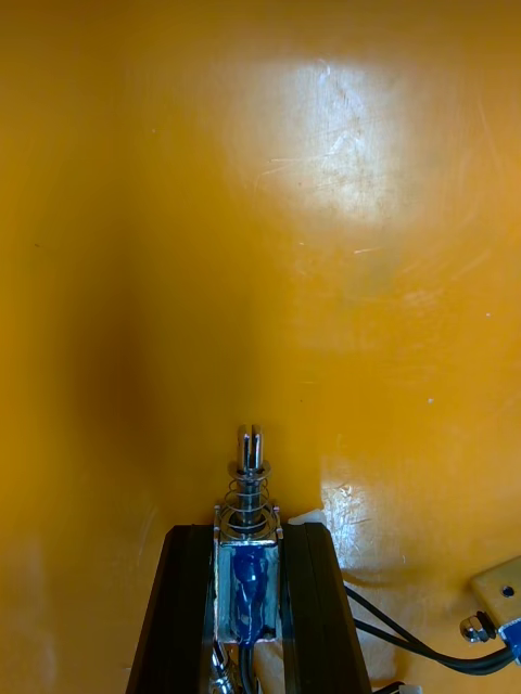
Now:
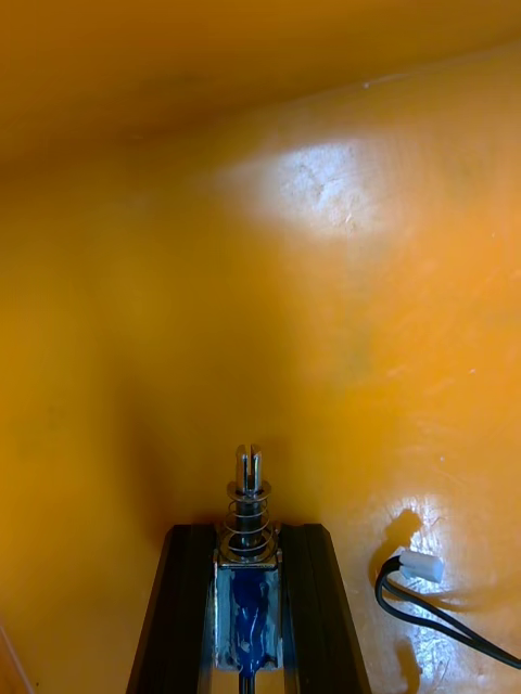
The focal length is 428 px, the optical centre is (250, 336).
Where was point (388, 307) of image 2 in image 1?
[426, 225]
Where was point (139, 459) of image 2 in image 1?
[122, 321]
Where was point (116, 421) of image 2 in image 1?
[108, 272]
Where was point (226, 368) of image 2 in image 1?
[243, 243]
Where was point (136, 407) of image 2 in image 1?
[134, 261]
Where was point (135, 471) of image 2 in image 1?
[113, 333]
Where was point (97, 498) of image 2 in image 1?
[63, 353]
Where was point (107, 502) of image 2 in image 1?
[74, 361]
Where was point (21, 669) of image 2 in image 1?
out of view
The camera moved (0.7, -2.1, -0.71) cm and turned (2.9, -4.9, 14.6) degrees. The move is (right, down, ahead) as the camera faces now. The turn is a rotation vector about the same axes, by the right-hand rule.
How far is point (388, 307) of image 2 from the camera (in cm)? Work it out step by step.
Same point in image 1: (426, 225)
Lens distortion: small
Without the rotation = (426, 225) rotated by (-2.9, 4.9, -14.6) degrees = (435, 198)
Parallax in y = 198 - 307 = -109 px
Pixels from centre = 198 - 336 = -138 px
Depth = (focal length * move down - pixels from centre * move ahead) / parallax = (428 * (-2.1) - (-138) * (-0.71)) / (-109) = (-898.8 - 97.98) / (-109) = -996.78 / (-109) = 9.1 cm
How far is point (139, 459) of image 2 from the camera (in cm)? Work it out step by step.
Same point in image 1: (122, 321)
Lens distortion: small
Without the rotation = (122, 321) rotated by (-2.9, 4.9, -14.6) degrees = (164, 370)
Parallax in y = 370 - 459 = -89 px
Pixels from centre = 370 - 336 = 34 px
Depth = (focal length * move down - pixels from centre * move ahead) / parallax = (428 * (-2.1) - 34 * (-0.71)) / (-89) = (-898.8 - (-24.14)) / (-89) = -874.66 / (-89) = 9.8 cm
